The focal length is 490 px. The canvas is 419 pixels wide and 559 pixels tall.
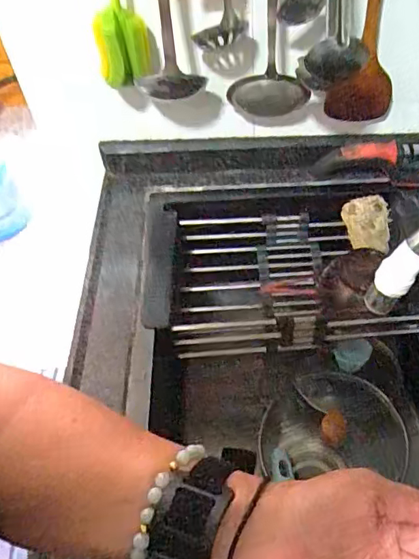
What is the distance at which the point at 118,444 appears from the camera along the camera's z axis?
1.018ft

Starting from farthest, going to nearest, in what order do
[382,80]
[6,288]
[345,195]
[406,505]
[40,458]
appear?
[6,288] > [345,195] > [382,80] > [40,458] > [406,505]

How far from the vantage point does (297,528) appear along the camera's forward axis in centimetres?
26.0

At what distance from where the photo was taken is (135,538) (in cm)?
28.2

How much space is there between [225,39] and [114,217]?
29.9 centimetres

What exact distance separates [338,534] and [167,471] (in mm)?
99

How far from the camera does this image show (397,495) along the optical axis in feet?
0.875

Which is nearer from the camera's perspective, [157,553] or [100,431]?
[157,553]

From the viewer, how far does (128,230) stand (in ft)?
2.364

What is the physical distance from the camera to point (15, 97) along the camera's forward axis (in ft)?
7.406

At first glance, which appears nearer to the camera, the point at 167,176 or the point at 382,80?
the point at 382,80

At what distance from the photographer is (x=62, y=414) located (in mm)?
325

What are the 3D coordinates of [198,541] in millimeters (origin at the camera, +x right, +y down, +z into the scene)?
(-3, 136, 270)

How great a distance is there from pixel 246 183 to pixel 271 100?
144 mm

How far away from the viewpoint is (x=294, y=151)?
73.5 centimetres

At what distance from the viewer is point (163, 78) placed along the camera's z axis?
1.964ft

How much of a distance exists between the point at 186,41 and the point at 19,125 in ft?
6.606

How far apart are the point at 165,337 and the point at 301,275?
23.4 centimetres

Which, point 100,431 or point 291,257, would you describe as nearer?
point 100,431

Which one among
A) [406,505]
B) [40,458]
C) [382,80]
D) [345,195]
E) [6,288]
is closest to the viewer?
[406,505]

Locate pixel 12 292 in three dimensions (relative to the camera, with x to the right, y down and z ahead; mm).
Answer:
(-726, 43, 2060)

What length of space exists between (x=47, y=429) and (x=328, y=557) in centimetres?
17.5

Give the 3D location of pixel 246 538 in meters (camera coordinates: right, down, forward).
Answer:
(0.022, 0.136, 0.267)
